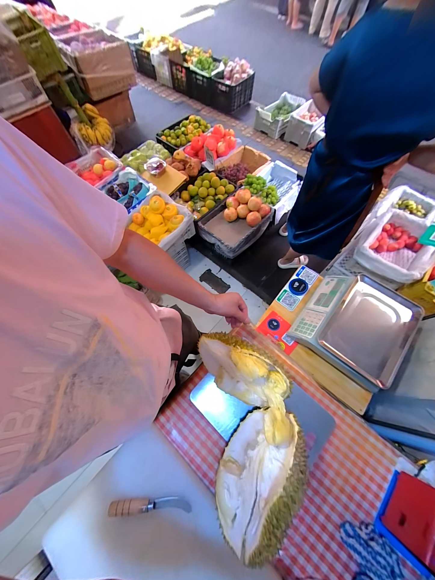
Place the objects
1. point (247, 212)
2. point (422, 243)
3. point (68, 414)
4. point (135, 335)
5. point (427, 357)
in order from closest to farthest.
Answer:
point (68, 414), point (135, 335), point (427, 357), point (422, 243), point (247, 212)

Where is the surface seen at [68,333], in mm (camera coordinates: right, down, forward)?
(-158, 46, 208)

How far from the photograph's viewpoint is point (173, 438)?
51.8cm

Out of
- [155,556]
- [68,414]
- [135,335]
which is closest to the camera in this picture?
[68,414]

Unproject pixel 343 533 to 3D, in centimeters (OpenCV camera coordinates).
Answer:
(28.7, 55.3, 44.6)

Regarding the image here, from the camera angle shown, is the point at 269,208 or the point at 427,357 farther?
the point at 269,208

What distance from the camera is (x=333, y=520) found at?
459 mm

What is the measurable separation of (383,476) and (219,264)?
1474 millimetres

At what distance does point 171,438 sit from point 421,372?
2.614 feet

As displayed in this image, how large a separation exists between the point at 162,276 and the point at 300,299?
0.645 metres

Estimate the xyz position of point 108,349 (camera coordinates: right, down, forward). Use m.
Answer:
(-0.141, 0.077, 0.254)

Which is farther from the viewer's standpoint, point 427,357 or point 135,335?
point 427,357

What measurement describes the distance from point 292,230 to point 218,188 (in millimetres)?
682

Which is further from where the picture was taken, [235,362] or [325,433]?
[325,433]

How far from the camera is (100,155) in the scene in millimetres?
1648

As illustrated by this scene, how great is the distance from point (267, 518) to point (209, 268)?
1.533m

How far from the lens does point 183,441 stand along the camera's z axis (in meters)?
0.517

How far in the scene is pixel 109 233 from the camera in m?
0.314

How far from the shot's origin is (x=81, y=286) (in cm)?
23.2

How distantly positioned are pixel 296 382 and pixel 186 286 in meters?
0.421

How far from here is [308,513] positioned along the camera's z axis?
1.527 ft

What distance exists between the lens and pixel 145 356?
1.063 feet

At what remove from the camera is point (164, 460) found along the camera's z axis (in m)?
0.496
